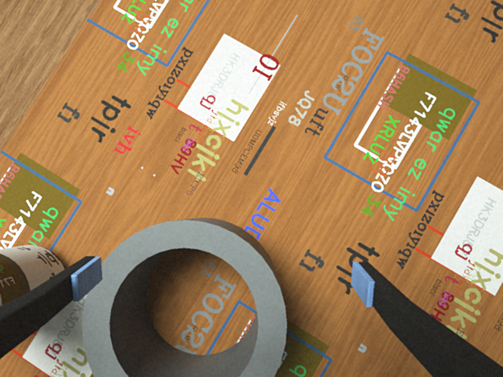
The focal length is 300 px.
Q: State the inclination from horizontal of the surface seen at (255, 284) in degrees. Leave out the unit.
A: 0
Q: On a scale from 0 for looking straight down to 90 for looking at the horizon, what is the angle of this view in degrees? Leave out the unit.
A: 4
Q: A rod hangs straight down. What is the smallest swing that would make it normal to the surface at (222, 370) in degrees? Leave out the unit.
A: 90
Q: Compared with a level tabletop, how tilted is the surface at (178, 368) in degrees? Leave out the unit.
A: 90
